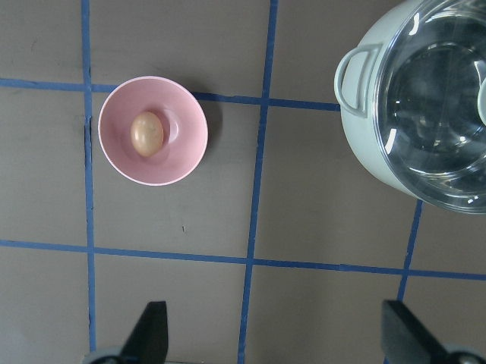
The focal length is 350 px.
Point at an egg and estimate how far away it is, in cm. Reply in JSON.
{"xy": [146, 129], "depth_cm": 45.2}
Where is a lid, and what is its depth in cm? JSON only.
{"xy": [429, 127], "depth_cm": 42.8}
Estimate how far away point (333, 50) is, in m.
0.46
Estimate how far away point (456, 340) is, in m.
0.56
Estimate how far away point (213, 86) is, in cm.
47.3
